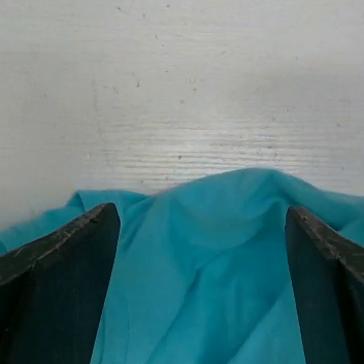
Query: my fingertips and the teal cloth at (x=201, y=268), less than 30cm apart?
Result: Yep
